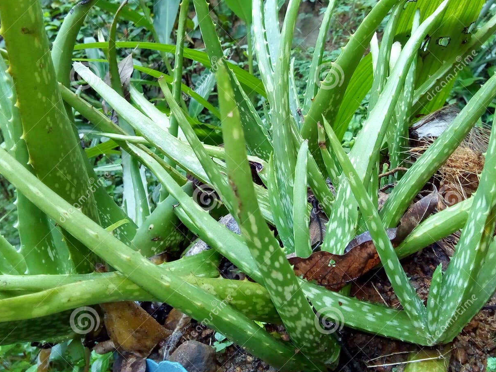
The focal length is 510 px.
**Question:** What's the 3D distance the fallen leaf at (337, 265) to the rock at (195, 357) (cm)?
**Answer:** 15.6 cm

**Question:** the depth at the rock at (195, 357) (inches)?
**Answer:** 18.4 in

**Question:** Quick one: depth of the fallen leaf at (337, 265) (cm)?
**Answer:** 45.8 cm

